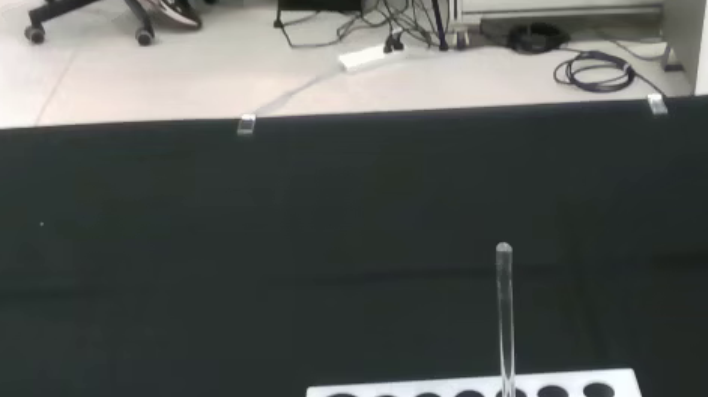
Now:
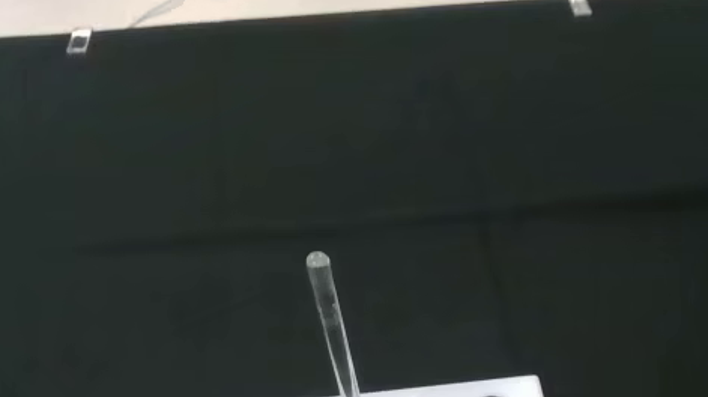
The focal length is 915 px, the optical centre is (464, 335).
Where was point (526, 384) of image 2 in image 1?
[624, 374]
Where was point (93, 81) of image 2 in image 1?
[260, 156]
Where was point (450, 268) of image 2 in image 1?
[552, 304]
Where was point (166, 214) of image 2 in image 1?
[324, 257]
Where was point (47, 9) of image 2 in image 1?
[168, 105]
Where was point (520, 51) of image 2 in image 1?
[607, 140]
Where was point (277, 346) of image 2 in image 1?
[416, 356]
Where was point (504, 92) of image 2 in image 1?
[594, 171]
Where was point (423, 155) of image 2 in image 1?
[528, 218]
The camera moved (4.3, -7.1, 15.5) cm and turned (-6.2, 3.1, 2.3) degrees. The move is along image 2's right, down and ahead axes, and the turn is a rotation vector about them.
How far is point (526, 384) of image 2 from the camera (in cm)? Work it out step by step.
Same point in image 1: (624, 374)
Lens distortion: small
With the camera's turn undone = (624, 374) rotated by (6.2, -3.1, -2.3) degrees = (573, 270)
Disparity in y = 270 - 384 = -114 px
Pixels from centre = 270 - 335 = -65 px
Depth = (focal length * move down - pixels from centre * move ahead) / disparity = (915 * (-7.1) - (-65) * 15.5) / (-114) = (-6496.5 - (-1007.5)) / (-114) = -5489 / (-114) = 48.1 cm
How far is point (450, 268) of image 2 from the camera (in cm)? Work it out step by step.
Same point in image 1: (552, 304)
Lens distortion: small
With the camera's turn undone = (552, 304) rotated by (6.2, -3.1, -2.3) degrees = (500, 202)
Disparity in y = 202 - 268 = -66 px
Pixels from centre = 202 - 335 = -133 px
Depth = (focal length * move down - pixels from centre * move ahead) / disparity = (915 * (-7.1) - (-133) * 15.5) / (-66) = (-6496.5 - (-2061.5)) / (-66) = -4435 / (-66) = 67.2 cm
